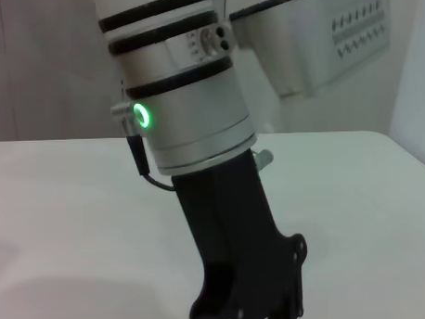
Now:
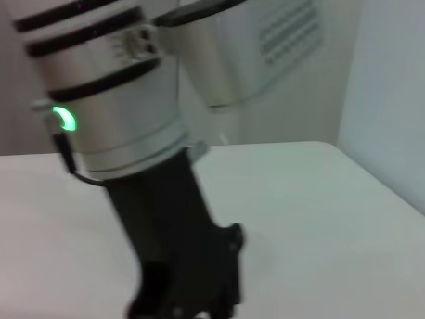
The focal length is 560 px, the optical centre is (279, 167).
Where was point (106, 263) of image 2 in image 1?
[165, 244]
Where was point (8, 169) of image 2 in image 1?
[70, 149]
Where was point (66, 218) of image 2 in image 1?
[125, 199]
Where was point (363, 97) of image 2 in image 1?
[420, 87]
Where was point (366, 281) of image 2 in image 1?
[424, 274]
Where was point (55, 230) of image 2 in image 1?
[115, 210]
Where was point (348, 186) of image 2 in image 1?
[403, 177]
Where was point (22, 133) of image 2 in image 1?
[76, 117]
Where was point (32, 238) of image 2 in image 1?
[94, 217]
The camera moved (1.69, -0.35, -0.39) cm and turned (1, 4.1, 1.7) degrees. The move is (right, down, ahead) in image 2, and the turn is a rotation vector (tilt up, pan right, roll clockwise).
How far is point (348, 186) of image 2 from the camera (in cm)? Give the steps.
Same point in image 1: (403, 177)
Lens distortion: small
Corrected for the turn = (403, 177) rotated by (-1, -4.1, -1.7) degrees = (362, 184)
Parallax in x = 362 - 348 = 14 px
Pixels from centre = 362 - 279 = 83 px
Depth = (focal length * move right - pixels from centre * move ahead) / parallax = (560 * 1.69 - 83 * (-0.39)) / 14 = (946.4 - (-32.37)) / 14 = 978.77 / 14 = 69.9 cm
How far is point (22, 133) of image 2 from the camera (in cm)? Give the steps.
Same point in image 1: (76, 117)
Lens distortion: small
Corrected for the turn = (76, 117) rotated by (-1, -4.1, -1.7) degrees = (28, 132)
Parallax in x = 28 - 22 = 6 px, too small to triangulate
Depth by eye ≈ 180.3 cm
